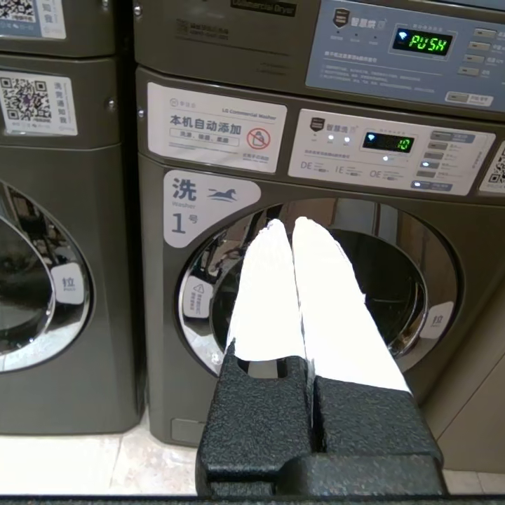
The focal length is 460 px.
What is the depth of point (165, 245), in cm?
77.7
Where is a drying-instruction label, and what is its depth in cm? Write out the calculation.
Location: (218, 130)
Opposite edges: (148, 118), (280, 140)
Size in the image = sqrt((280 - 148)^2 + (140 - 118)^2) = 134 px
Physical size ≈ 18.8 cm
Depth = focal length * physical size / size in the image = 460 * 18.8 / 134 = 64.5 cm
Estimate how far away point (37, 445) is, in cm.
118.3
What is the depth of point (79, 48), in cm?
59.2
